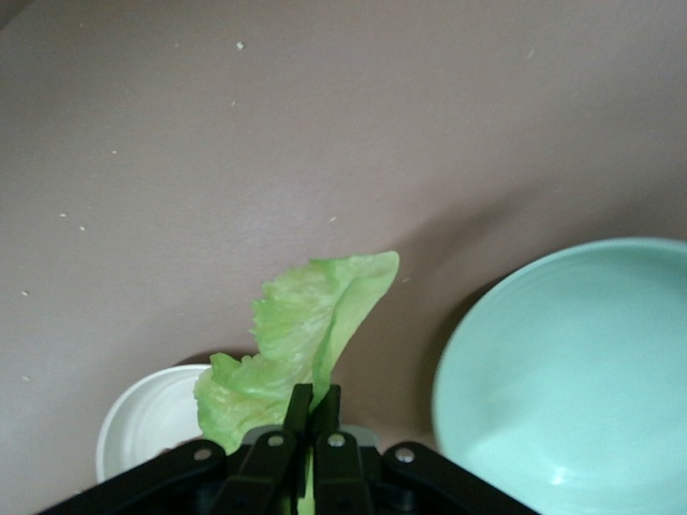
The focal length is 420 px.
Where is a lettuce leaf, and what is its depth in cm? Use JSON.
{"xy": [311, 310], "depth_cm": 15.9}
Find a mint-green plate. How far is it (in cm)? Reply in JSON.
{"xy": [559, 407], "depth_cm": 25.5}
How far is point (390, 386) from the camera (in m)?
0.283
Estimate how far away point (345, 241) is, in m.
0.273
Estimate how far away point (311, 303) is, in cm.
15.8
